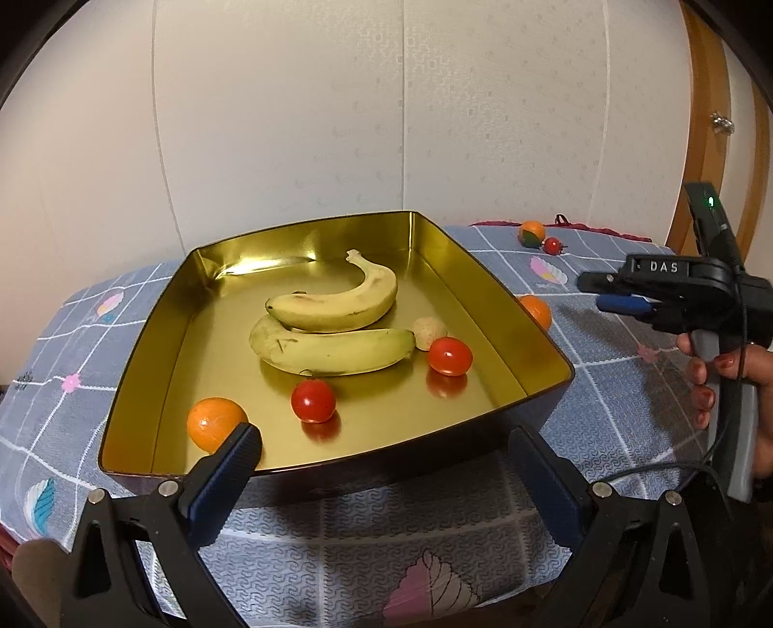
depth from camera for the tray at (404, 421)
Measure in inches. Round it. approximately 7 in
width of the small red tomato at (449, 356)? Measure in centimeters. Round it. approximately 3 cm
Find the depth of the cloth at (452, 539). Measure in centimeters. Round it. approximately 13 cm
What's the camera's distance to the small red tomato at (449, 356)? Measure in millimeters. approximately 199 mm
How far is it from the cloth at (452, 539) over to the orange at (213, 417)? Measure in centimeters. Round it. approximately 15 cm
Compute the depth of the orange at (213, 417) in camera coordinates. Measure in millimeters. approximately 147 mm
